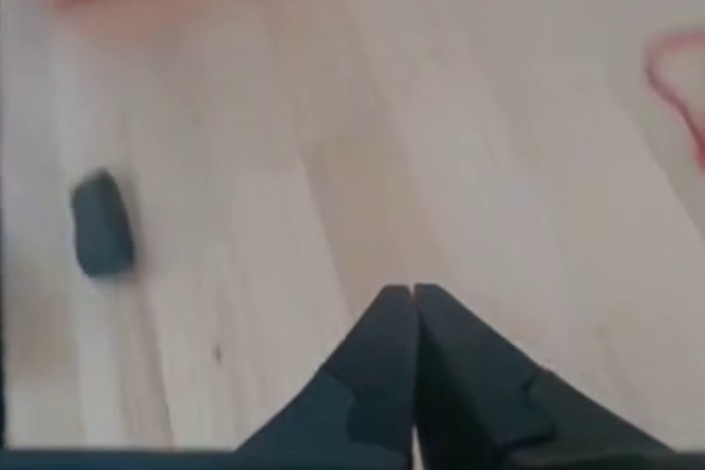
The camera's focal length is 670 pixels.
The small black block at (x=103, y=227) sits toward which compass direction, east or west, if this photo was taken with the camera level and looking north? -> West
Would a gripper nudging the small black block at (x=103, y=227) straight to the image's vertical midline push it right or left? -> Right
